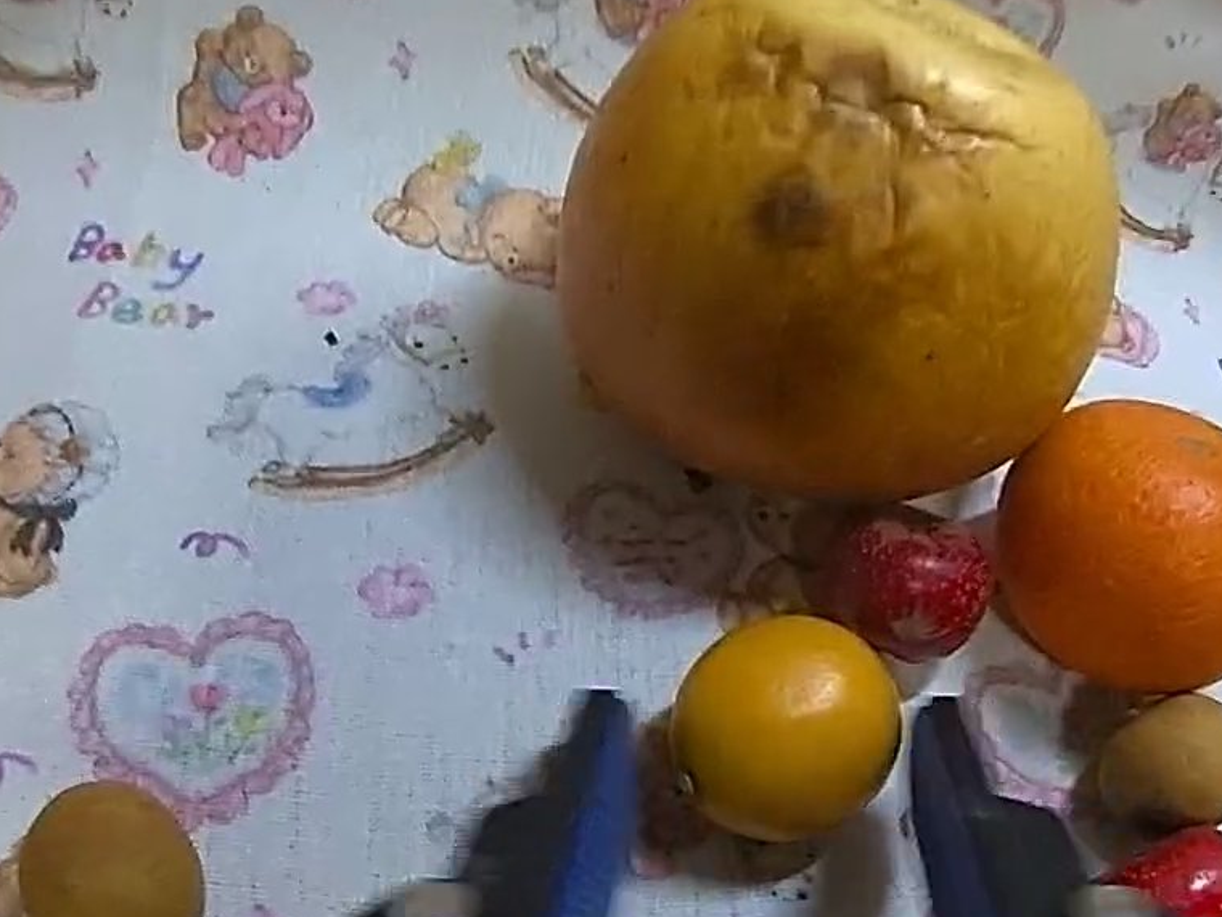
Can I get the width of the small yellow citrus at pixel column 787, row 716?
Answer:
Approximately 2.8 cm
Compute the norm of the vector from the big yellow pomelo at pixel column 841, row 216 to the orange at pixel column 1145, row 534.
Answer:
Approximately 6.3 cm
